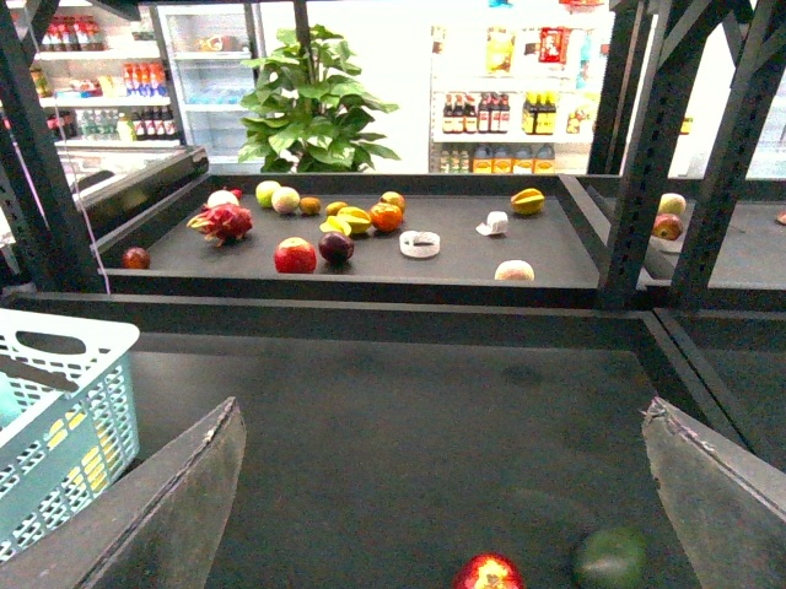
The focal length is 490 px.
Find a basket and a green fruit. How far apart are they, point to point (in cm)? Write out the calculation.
Basket: pixel (66, 442), depth ≈ 48.8 cm
Green fruit: pixel (609, 561), depth ≈ 47.1 cm
Gap across the image ≈ 55.1 cm
Depth gap = 48.8 − 47.1 = 1.7 cm
Total distance = √(gap across the image² + depth gap²) = √(55.1² + 1.7²) = 55.1 cm
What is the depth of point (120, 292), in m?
0.99
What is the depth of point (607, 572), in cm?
46.8
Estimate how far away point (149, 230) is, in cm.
127.1
